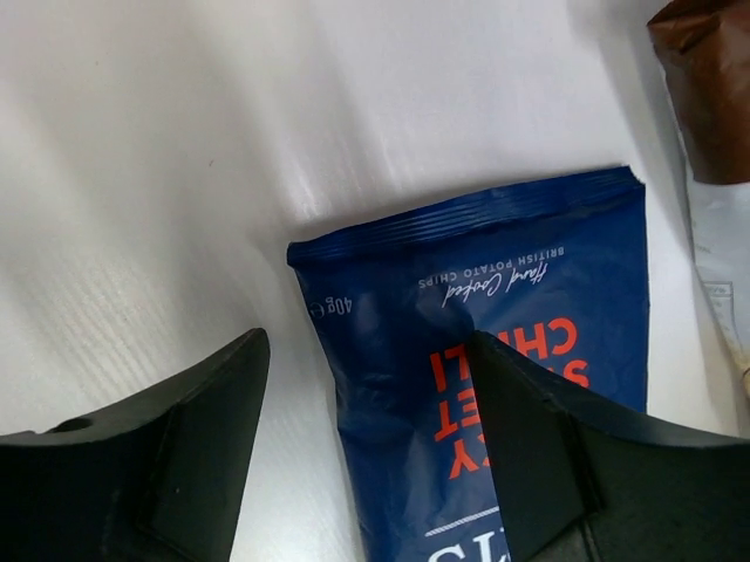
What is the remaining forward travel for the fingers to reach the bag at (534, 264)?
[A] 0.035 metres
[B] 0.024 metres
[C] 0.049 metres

[B]

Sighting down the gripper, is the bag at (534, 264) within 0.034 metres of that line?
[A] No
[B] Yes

[A]

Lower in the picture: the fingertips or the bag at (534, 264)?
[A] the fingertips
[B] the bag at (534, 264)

[A]

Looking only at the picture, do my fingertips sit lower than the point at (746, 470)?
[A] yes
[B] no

[B]

